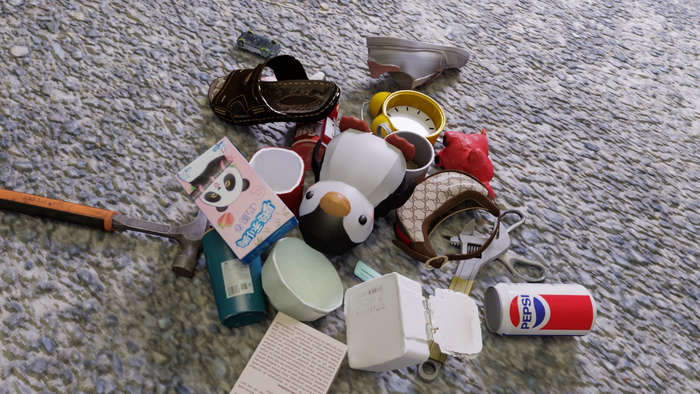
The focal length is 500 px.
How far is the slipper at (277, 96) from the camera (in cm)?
81.7
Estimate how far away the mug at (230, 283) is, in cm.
66.6
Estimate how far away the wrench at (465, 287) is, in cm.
70.9
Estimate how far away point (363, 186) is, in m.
0.644
